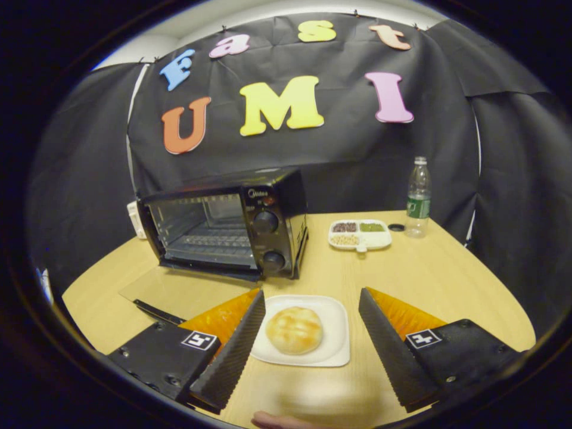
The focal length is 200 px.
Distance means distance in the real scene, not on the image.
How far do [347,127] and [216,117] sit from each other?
0.578m

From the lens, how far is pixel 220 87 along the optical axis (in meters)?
0.673

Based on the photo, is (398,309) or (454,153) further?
(454,153)

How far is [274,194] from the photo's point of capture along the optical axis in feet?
0.894

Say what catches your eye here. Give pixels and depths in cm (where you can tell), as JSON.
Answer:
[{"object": "oven", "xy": [224, 224], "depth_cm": 53.0}, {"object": "water bottle", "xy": [419, 199]}, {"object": "white square plate", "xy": [338, 333], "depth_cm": 20.2}, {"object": "sectioned dish", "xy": [360, 235], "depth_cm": 45.4}, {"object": "round bun", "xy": [294, 329], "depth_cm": 18.6}]

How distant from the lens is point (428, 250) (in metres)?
0.344

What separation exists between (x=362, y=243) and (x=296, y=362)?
12.72 inches

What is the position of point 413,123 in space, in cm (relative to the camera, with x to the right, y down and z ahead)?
(50.8, -43.8, 57.1)

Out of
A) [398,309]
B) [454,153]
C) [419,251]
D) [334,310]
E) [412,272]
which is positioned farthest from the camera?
[454,153]

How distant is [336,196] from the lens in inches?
29.25

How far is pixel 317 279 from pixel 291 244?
0.330ft

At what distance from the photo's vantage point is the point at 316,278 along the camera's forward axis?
0.343 metres

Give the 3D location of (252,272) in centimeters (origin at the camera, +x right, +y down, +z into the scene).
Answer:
(-6.7, 12.5, 34.8)

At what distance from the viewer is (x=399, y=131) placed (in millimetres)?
600

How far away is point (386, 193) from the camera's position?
2.284 ft

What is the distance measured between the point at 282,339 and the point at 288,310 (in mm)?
49

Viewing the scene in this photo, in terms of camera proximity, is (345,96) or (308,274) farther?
(345,96)

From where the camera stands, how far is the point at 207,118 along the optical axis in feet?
2.406
